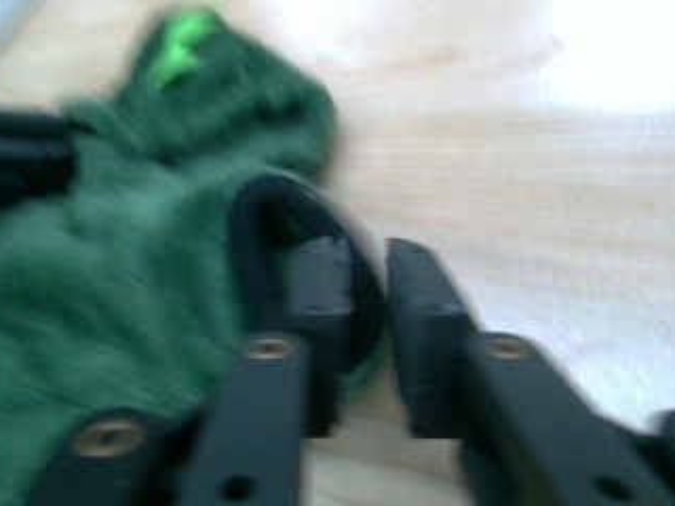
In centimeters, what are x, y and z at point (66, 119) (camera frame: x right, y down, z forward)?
(-11.2, -5.5, 18.5)

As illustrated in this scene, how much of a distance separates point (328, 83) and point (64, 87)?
0.553 feet

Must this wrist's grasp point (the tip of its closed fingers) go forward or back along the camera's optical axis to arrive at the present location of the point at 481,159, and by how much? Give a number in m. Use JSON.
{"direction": "forward", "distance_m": 0.026}

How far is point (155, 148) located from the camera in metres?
0.172

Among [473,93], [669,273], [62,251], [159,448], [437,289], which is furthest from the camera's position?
[473,93]

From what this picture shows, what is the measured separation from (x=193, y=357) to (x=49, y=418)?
46mm

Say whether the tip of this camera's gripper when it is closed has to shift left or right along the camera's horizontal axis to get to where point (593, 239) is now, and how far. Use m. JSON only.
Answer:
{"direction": "right", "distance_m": 0.059}

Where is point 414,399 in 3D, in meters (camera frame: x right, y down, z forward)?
(0.013, 0.025, 0.078)

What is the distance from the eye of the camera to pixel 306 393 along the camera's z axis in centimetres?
6.7

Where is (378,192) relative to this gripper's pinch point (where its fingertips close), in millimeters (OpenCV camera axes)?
(7, -25, 33)

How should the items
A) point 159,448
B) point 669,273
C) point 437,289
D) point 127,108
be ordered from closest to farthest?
point 159,448 < point 437,289 < point 669,273 < point 127,108

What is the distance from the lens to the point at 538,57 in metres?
0.149

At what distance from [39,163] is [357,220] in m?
0.118

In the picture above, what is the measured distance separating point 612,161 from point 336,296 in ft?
0.300

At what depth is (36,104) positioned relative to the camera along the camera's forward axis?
0.254 m

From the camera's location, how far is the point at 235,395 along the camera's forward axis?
0.060 m

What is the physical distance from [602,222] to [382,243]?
57 mm

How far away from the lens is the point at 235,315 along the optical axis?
0.114m

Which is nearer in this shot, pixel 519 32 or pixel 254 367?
pixel 254 367

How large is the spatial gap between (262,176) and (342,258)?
0.043 meters

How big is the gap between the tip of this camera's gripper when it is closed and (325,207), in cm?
2.0

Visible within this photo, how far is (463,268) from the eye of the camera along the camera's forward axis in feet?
0.407

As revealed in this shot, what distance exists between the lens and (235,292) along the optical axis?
11.5 cm

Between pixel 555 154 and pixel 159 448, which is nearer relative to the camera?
pixel 159 448

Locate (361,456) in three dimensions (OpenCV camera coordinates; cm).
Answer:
(0.6, 4.9, 11.0)

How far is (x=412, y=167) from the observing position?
0.476 feet

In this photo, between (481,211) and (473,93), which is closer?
(481,211)
